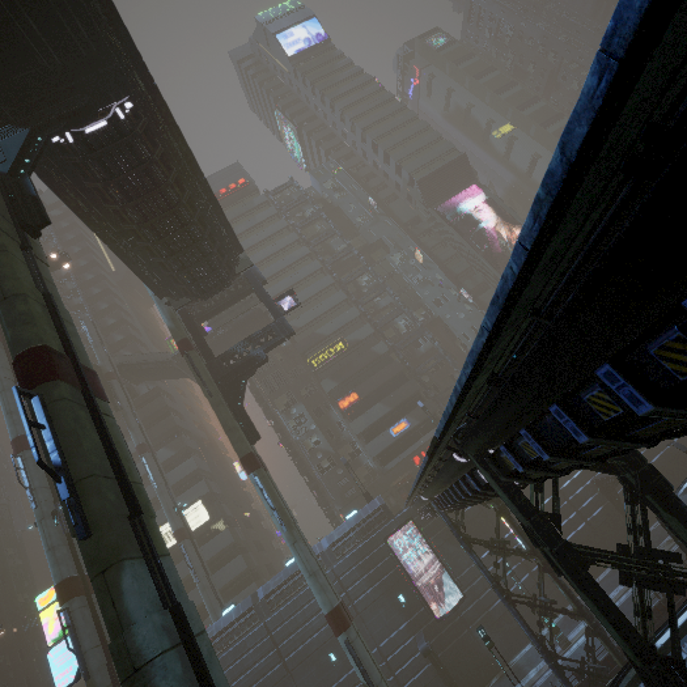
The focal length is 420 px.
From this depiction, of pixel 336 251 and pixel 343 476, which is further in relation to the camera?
pixel 336 251

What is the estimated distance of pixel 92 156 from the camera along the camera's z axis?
16.0 metres

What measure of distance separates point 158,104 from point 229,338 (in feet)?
109

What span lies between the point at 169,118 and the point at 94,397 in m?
13.7

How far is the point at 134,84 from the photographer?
52.6 feet

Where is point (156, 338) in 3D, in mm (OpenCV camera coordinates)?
(-29652, -1095, 68632)

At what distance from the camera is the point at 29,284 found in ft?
38.4

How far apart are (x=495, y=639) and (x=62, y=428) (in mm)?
33005

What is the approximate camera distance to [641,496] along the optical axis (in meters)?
8.81

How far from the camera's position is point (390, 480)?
47.1 metres

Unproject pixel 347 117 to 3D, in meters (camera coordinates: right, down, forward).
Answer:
(0.74, -36.30, 65.30)

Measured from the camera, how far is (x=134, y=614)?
25.9ft

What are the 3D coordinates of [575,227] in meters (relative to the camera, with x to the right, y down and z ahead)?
(1.86, -0.94, 3.21)

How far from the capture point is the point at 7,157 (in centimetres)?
1409

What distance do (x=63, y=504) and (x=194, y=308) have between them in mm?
25477

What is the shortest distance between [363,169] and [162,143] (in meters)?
55.2

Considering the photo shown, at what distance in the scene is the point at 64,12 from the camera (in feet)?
44.1

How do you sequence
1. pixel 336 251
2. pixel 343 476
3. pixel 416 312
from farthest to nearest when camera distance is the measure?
pixel 336 251
pixel 416 312
pixel 343 476

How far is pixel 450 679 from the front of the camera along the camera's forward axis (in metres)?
29.3

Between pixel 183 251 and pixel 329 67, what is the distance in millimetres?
65539

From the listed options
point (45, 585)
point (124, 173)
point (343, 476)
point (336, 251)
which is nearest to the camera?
point (124, 173)

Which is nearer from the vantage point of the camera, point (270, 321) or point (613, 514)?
point (613, 514)

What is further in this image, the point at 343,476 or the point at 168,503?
the point at 343,476
